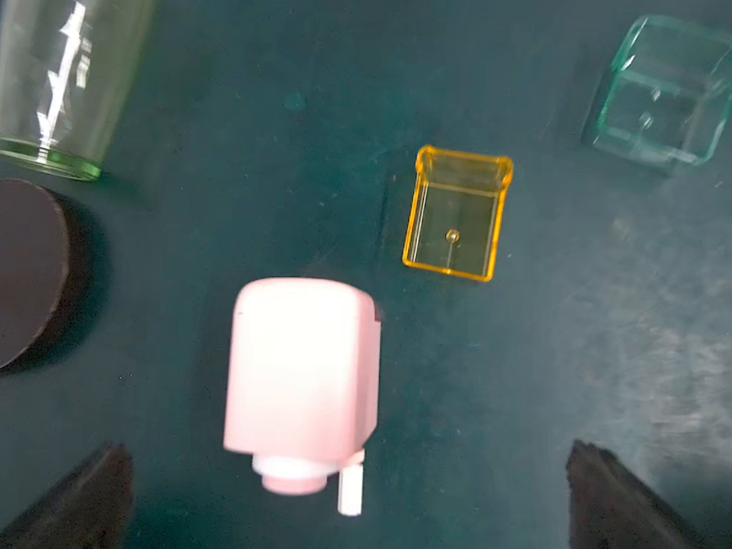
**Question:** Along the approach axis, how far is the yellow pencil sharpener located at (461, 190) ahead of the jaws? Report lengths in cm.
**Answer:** 17.4 cm

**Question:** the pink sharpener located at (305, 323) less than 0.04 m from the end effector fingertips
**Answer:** No

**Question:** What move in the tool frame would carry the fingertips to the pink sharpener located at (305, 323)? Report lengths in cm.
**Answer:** 1.9 cm to the left, 2.8 cm down, 7.9 cm forward

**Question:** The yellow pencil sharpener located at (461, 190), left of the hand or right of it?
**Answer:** Right

